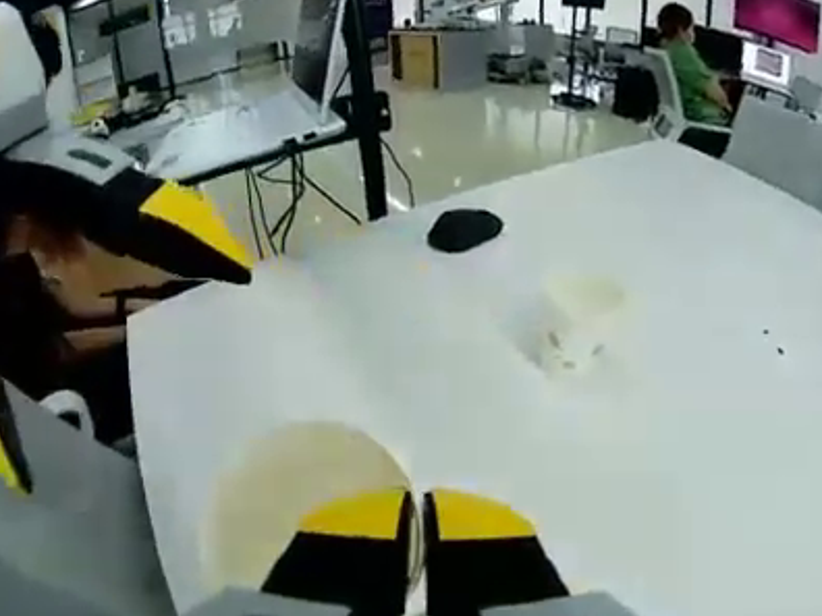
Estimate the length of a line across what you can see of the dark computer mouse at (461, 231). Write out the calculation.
Physical size ≈ 9.4 cm
Opposite edges: (430, 231), (501, 231)
Size in the image = 501 - 430 = 71 px
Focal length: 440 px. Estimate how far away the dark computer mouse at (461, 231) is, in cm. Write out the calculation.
Depth = focal length · physical size / size in the image = 440 · 9.4 / 71 = 58.3 cm
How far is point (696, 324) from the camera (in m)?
0.406
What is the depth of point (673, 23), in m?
1.525
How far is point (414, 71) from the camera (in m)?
4.731
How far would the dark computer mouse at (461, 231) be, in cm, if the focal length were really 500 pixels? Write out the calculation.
Depth = focal length · physical size / size in the image = 500 · 9.4 / 71 = 66.2 cm
